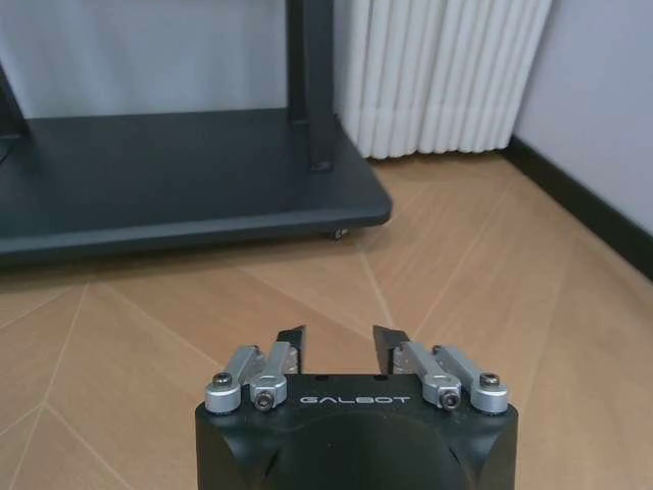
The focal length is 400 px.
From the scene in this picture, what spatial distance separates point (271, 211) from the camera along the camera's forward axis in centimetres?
56.8

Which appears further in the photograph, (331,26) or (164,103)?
(164,103)

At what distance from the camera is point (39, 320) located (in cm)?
50.6

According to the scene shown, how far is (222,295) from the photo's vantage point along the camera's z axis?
1.822ft

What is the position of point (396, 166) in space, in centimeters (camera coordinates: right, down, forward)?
(16.8, -17.7, 87.2)

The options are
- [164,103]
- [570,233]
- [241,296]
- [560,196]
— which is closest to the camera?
[241,296]

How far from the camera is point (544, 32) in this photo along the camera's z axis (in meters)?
0.78

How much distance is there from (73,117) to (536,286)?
893 millimetres

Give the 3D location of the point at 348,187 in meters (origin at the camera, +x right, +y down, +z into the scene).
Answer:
(0.045, -0.094, 0.625)

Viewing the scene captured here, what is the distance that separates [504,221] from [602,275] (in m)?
0.18

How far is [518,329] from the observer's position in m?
0.53

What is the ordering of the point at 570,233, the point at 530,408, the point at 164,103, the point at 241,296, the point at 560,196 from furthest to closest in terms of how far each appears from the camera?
1. the point at 164,103
2. the point at 560,196
3. the point at 570,233
4. the point at 241,296
5. the point at 530,408

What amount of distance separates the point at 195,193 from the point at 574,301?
58.0 centimetres

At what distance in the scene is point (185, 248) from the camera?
62.7 cm

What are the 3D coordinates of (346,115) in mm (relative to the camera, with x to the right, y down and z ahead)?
(53, -263, 796)

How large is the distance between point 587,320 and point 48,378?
0.69 meters

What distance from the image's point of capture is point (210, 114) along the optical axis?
827 millimetres

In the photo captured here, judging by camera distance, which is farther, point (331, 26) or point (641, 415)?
point (331, 26)

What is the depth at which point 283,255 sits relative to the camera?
625 millimetres

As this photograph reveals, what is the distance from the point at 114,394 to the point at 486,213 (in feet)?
2.17

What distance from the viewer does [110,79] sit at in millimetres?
804

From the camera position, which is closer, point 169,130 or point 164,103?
point 169,130

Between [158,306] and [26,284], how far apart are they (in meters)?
0.20
